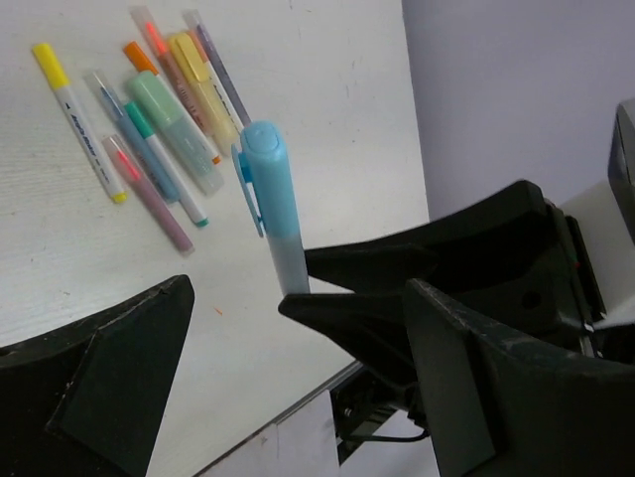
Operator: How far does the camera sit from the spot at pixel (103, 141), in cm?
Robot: 30.8cm.
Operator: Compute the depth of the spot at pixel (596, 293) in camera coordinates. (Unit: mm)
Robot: 149mm.
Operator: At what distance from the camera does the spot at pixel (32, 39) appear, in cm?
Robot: 27.8cm.
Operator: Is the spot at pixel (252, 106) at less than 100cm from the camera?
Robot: Yes.
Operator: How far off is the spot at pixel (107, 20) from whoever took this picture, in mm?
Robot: 315mm.
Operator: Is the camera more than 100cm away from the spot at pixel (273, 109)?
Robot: No.
